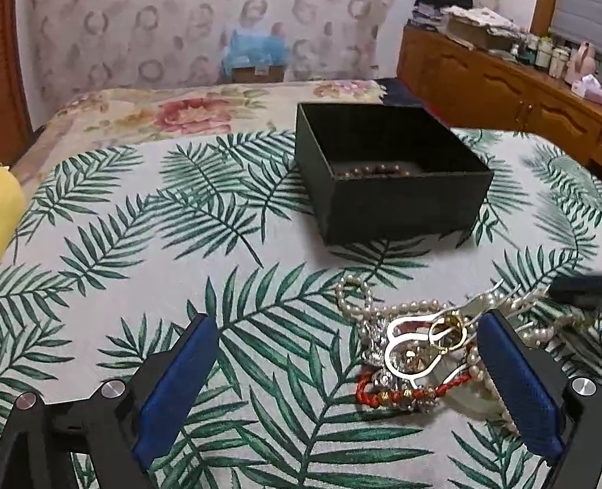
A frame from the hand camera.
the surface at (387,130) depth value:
32.1 cm
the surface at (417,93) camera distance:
198.5 cm
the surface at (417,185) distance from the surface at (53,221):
29.6 cm
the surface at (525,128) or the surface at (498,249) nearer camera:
the surface at (498,249)
